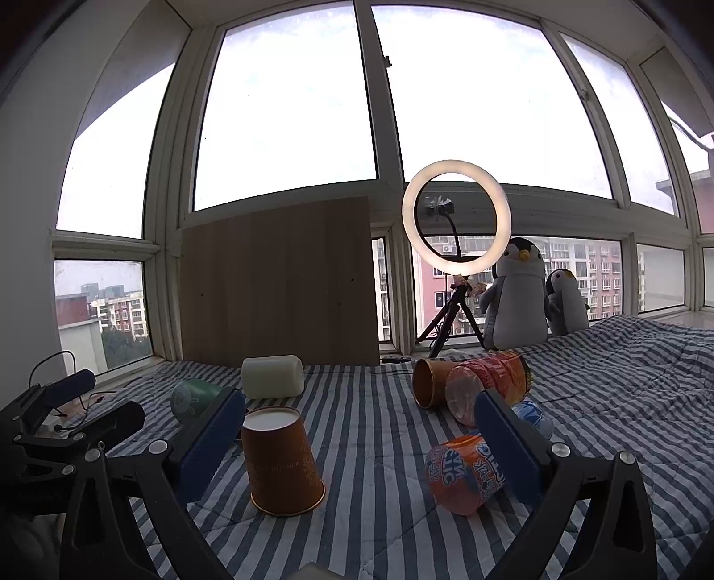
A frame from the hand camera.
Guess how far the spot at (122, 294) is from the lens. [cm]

Roughly 58.7 centimetres.

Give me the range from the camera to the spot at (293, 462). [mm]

Approximately 191 millimetres.

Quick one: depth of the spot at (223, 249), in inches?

26.0 inches, roughly.

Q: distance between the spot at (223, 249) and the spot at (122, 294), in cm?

Best guess: 36.1 centimetres.

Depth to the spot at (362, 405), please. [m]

Somewhere near 0.404 metres.

